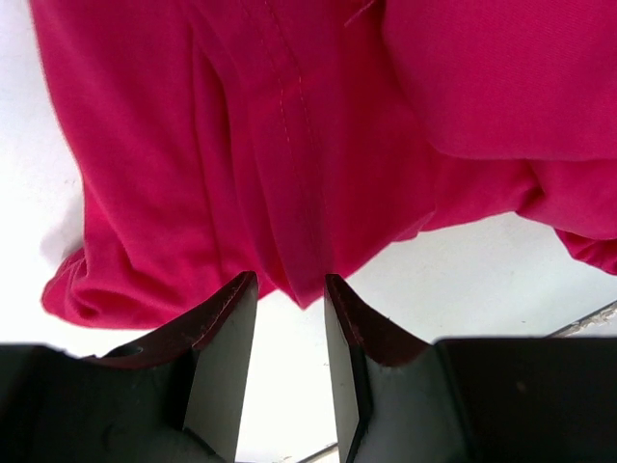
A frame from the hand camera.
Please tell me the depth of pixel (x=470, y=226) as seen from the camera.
0.198 m
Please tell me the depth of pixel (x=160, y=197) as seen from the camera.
0.141 m
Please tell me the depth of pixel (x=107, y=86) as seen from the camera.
0.114 m
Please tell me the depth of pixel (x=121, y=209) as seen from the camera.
0.138 m
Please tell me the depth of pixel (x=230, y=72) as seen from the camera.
0.109 m
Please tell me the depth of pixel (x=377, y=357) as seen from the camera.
0.067 m
